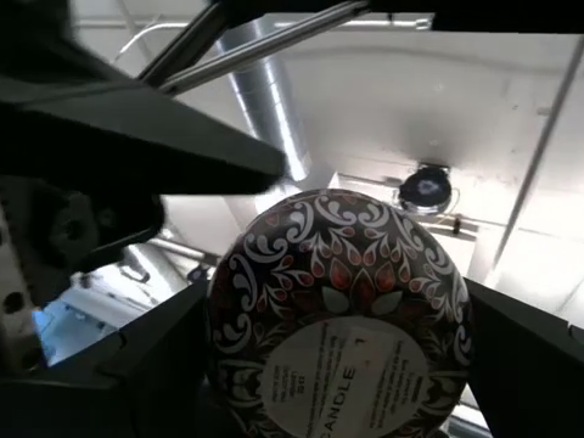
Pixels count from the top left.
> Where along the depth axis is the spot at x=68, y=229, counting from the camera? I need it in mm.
122 millimetres
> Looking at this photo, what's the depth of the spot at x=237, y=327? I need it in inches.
3.1 inches
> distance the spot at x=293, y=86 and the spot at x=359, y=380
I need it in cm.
199.6 centimetres
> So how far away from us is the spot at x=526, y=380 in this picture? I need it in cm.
7.2 centimetres
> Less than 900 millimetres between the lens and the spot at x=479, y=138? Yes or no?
No
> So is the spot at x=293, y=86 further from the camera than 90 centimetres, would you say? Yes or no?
Yes
